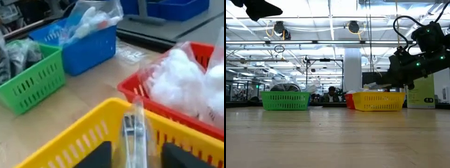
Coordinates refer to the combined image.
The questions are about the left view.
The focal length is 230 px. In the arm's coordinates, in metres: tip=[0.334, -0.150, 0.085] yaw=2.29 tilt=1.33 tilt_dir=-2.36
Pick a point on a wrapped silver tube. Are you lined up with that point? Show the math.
Wrapped silver tube: pixel (135, 158)
Going straight down, the gripper lands at: (135, 149)
Gap right in the image ≈ 0.000 m
Gap up in the image ≈ -0.005 m
Image right, in the arm's axes = (cos(yaw), sin(yaw)) = (cos(2.29), sin(2.29)) = (-0.659, 0.752)
Image up, in the arm's axes = (-sin(yaw), cos(yaw)) = (-0.752, -0.659)
Move = gap right * image right + gap up * image up = 0.000 * (-0.659, 0.752) + (-0.005) * (-0.752, -0.659) = (0.004, 0.003) m
Target = tip + move = (0.334, -0.150) + (0.004, 0.003) = (0.338, -0.147) m
Distance to move = sqrt(0.004^2 + 0.003^2) = 0.005 m
Lined up (within 0.02 m)? 0.005 < 0.02, so yes
